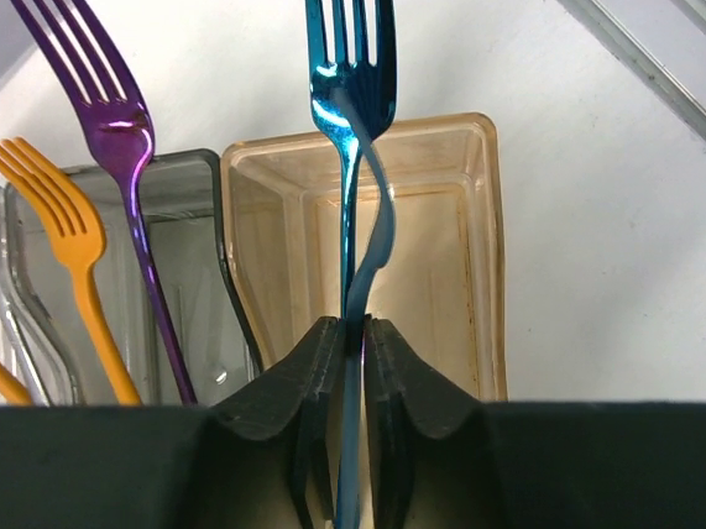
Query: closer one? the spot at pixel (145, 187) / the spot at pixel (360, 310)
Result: The spot at pixel (360, 310)
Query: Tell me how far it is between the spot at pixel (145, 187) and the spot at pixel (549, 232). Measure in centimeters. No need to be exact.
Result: 15 cm
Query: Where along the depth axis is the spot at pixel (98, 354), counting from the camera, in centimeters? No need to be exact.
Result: 18 cm
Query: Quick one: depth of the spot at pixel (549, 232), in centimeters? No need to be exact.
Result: 19 cm
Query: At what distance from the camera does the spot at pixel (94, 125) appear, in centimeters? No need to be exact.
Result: 15 cm
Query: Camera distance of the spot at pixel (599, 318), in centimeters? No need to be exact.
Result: 18 cm
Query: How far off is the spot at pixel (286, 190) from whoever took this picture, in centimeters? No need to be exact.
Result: 19 cm
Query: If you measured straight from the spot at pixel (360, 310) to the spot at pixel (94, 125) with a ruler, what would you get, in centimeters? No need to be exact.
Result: 10 cm
